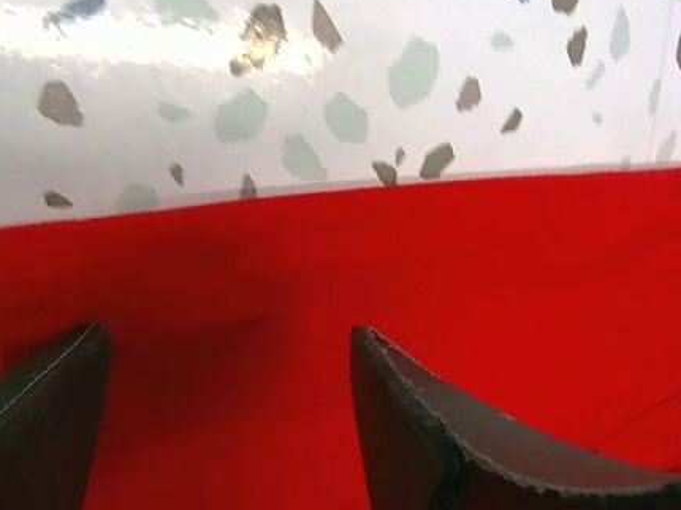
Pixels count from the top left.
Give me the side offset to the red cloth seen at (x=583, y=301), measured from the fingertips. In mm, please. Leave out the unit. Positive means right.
+125

